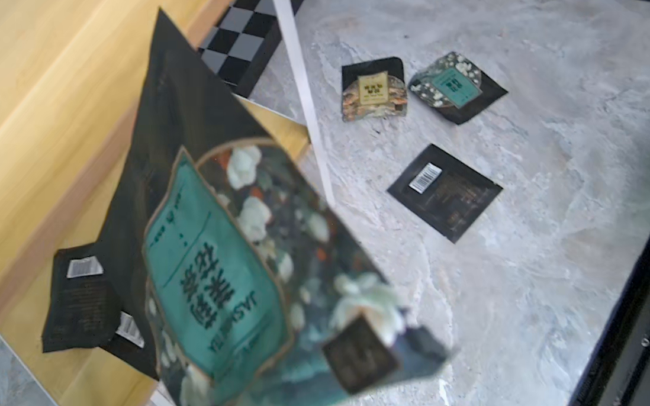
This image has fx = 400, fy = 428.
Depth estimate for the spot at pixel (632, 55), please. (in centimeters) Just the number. 54.2
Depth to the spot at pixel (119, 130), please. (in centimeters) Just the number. 15.6
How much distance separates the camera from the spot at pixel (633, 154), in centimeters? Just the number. 49.4
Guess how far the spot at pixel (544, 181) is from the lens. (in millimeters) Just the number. 489
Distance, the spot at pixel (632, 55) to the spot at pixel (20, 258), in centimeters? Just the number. 63.6
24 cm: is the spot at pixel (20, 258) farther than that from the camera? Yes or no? No
